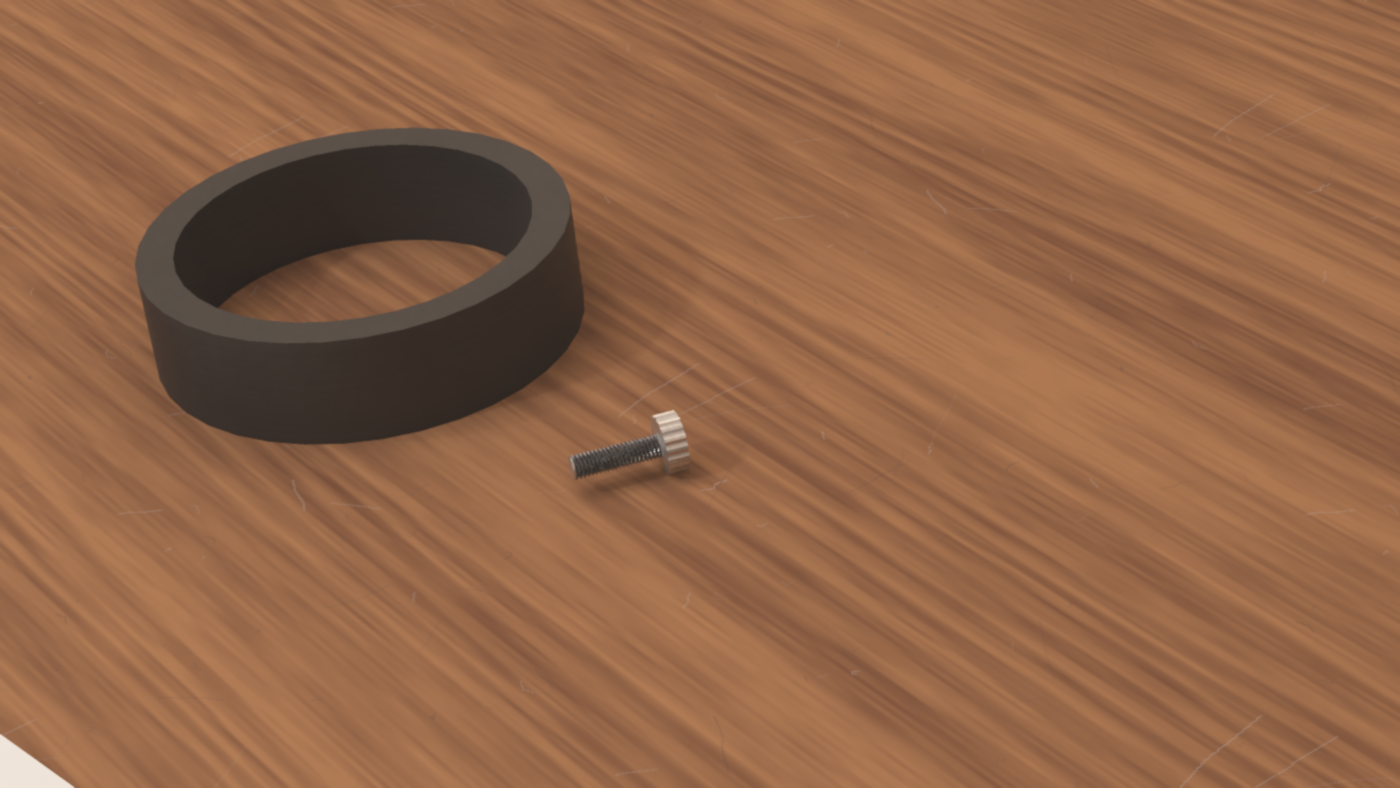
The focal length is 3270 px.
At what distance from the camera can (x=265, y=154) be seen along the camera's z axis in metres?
0.720

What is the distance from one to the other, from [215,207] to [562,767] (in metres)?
0.196

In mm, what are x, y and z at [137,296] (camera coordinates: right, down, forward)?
(-124, -22, 722)

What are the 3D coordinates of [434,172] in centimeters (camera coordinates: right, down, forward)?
(-5.8, -4.9, 71.9)

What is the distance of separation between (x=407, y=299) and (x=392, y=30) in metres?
0.139

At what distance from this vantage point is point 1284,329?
0.659m

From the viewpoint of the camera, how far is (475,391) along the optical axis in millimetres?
662

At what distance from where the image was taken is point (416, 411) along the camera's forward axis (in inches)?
25.91

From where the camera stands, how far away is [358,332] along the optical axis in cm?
64.9

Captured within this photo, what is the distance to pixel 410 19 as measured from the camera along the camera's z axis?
831 mm

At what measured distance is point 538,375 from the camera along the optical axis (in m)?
0.674

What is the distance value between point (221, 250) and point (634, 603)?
0.522 ft

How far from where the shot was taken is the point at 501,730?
573mm

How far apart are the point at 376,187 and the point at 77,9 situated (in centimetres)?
17.2

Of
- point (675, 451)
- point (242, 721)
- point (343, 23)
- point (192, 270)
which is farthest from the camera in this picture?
point (343, 23)

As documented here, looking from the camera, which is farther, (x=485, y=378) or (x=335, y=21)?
(x=335, y=21)

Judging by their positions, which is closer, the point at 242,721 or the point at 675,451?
the point at 242,721

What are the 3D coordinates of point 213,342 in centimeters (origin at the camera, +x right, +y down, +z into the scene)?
(-9.8, -1.0, 65.6)

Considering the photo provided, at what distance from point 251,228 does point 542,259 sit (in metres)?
0.083

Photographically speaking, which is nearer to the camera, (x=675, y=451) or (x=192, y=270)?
(x=675, y=451)

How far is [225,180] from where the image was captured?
2.335ft

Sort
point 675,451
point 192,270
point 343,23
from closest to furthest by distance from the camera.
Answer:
point 675,451 → point 192,270 → point 343,23
